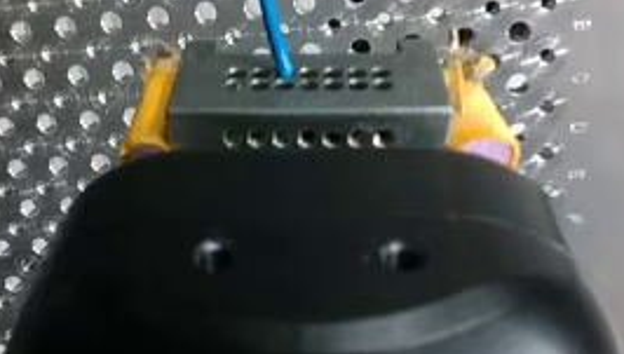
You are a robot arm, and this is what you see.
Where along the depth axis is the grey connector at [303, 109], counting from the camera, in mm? 103 millimetres
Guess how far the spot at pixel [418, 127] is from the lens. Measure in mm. 104 millimetres
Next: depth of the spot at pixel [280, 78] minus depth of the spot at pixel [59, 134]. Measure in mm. -199 millimetres
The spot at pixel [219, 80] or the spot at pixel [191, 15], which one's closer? the spot at pixel [219, 80]
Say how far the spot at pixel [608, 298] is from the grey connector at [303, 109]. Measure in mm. 250 millimetres
